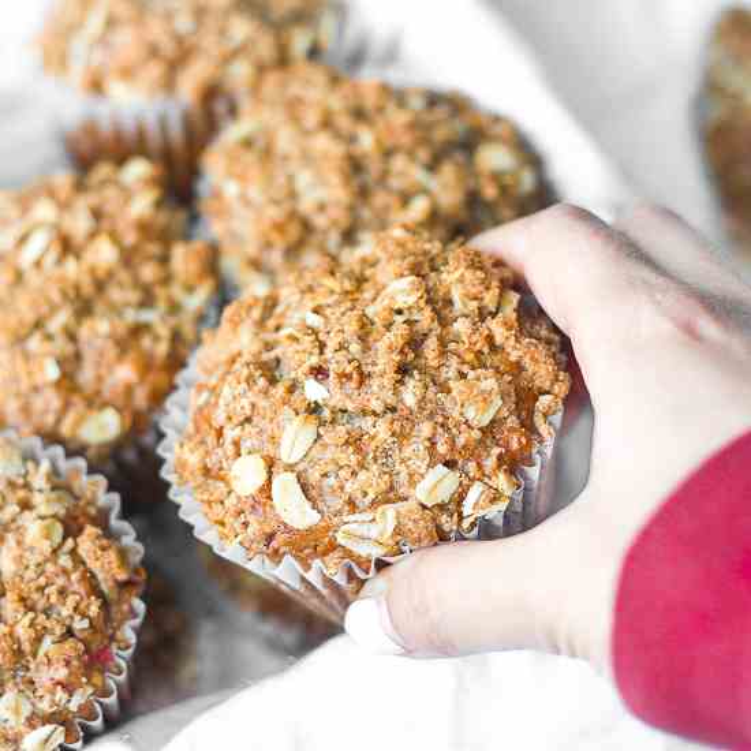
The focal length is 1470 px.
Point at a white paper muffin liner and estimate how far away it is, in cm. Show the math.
Location: (348, 574)
Edges: (179, 508), (540, 522)
Span in the image = √((540 − 179)² + (522 − 508)²) = 361 px
Physical span ≈ 6.7 cm
Depth = focal length × physical span / span in the image = 1470 × 6.7 / 361 = 27.3 cm
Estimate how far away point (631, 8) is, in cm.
38.9
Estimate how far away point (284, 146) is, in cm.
33.6
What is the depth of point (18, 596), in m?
0.267
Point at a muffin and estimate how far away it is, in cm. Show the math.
Location: (369, 404)
Edges: (191, 494), (546, 320)
Span in the image = √((546 − 191)² + (494 − 320)²) = 395 px
Physical span ≈ 7.1 cm
Depth = focal length × physical span / span in the image = 1470 × 7.1 / 395 = 26.4 cm
